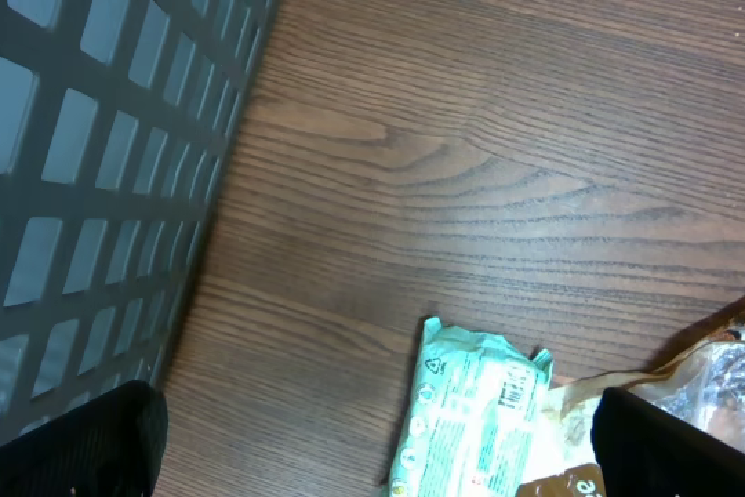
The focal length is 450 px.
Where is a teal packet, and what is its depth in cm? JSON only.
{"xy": [479, 387], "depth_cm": 25.7}
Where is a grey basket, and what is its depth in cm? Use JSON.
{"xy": [90, 90], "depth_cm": 13.0}
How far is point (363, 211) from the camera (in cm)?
28.3
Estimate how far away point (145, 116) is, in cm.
16.7
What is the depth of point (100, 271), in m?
0.167
